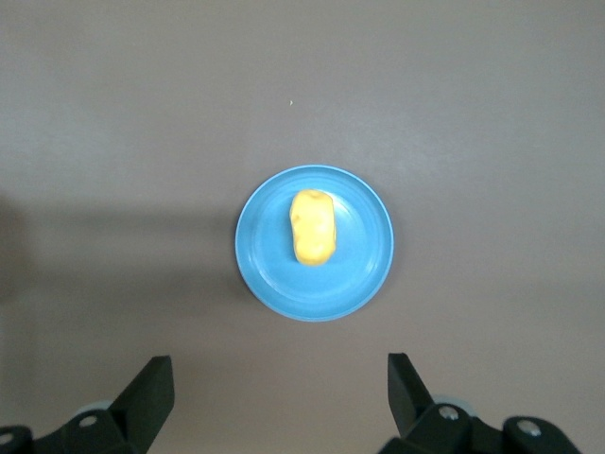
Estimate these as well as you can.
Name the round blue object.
A plate.
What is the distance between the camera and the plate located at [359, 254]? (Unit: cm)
47 cm
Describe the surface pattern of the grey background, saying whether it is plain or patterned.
Plain, with soft shadows.
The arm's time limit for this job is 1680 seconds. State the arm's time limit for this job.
The arm's time limit is 1680 seconds.
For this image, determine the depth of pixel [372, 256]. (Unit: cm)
46 cm
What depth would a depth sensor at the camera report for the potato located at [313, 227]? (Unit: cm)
42 cm
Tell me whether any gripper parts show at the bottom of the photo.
Yes, two dark ones.
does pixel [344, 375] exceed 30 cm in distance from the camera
Yes
